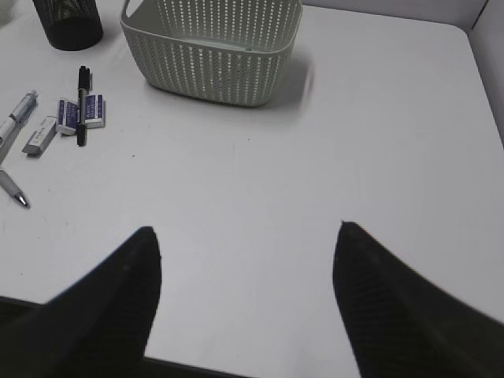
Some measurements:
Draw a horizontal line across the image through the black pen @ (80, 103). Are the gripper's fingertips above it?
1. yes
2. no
2
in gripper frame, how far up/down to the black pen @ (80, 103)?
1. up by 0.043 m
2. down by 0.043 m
2
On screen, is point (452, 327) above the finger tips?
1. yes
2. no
2
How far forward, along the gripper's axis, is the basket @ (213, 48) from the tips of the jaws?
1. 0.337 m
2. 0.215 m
1
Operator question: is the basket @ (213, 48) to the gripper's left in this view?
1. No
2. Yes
2
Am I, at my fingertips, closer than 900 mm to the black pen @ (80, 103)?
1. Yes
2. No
1
